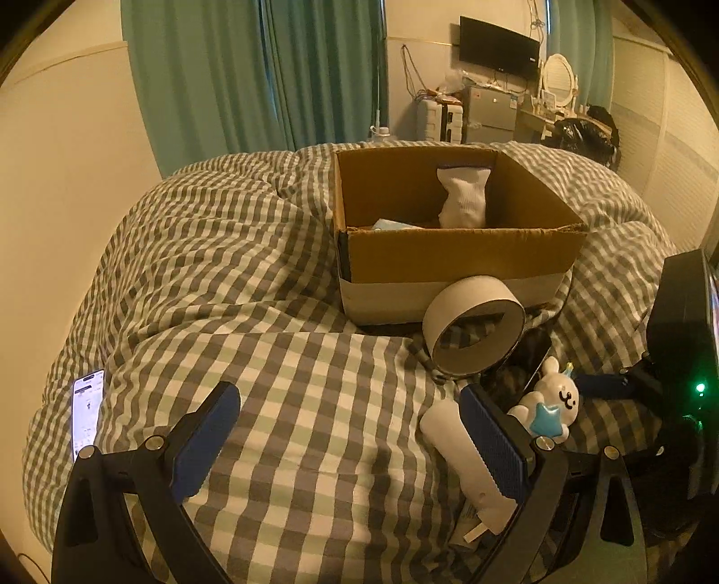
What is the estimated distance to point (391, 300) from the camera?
210 millimetres

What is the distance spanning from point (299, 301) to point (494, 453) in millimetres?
183

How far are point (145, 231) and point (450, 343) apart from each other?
0.394 meters

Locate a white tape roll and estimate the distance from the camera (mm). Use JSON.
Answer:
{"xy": [474, 328], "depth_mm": 237}

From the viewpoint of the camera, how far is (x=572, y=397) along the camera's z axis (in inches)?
5.56

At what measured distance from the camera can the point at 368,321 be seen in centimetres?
22.9

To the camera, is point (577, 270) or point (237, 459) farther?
point (577, 270)

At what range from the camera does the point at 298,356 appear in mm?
167

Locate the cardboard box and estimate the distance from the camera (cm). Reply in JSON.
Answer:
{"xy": [450, 261], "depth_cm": 18.3}

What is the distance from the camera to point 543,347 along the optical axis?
0.214 metres

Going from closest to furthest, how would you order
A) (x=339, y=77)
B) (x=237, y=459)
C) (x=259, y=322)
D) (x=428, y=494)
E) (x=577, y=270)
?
(x=237, y=459) < (x=428, y=494) < (x=259, y=322) < (x=577, y=270) < (x=339, y=77)

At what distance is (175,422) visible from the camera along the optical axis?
0.111 metres

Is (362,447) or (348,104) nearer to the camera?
(362,447)

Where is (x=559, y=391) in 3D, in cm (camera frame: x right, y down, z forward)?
(14.7, 5.9, 14.6)

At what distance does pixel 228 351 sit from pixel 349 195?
0.255 metres

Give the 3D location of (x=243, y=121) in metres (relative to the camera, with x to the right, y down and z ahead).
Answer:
(-0.638, -1.123, 1.306)

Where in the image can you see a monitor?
[499,45]

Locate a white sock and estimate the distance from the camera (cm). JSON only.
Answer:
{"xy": [463, 198], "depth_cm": 28.5}

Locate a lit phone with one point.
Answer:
[88,413]

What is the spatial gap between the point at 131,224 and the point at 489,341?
1.637 ft

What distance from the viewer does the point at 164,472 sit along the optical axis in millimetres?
53

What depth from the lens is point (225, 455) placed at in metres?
0.104
